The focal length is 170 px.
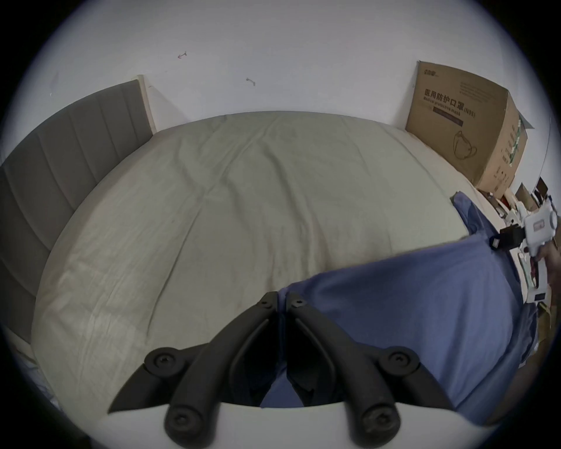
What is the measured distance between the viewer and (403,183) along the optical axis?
0.276 m

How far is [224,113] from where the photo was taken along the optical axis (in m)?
0.701

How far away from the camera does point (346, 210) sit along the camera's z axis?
0.218 meters

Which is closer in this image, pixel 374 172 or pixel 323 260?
pixel 323 260

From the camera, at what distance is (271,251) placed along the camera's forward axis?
0.176m

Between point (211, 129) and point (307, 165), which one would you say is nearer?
point (307, 165)

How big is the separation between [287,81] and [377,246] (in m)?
0.840

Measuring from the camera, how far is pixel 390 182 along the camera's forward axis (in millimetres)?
276

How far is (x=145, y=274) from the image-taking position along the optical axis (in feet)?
0.494

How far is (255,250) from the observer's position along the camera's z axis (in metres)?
0.177

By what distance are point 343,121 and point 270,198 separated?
628 mm

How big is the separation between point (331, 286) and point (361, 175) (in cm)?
22.8

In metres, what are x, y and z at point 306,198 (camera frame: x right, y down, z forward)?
(0.036, -0.038, 0.234)

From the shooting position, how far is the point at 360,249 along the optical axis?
177mm

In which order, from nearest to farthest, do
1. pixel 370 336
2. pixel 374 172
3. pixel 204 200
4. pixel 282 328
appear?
pixel 282 328
pixel 370 336
pixel 204 200
pixel 374 172

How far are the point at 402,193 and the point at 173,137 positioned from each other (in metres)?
0.765

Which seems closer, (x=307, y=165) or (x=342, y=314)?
(x=342, y=314)

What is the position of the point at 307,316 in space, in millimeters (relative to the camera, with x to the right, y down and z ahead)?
(13, 46, 75)

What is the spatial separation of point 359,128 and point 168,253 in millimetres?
710

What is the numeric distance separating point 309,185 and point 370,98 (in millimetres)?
859

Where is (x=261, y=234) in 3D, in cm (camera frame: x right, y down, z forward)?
(-2.3, 1.1, 19.2)

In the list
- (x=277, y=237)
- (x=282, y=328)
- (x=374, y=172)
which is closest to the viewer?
(x=282, y=328)

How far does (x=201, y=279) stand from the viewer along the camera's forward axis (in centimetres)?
15.2
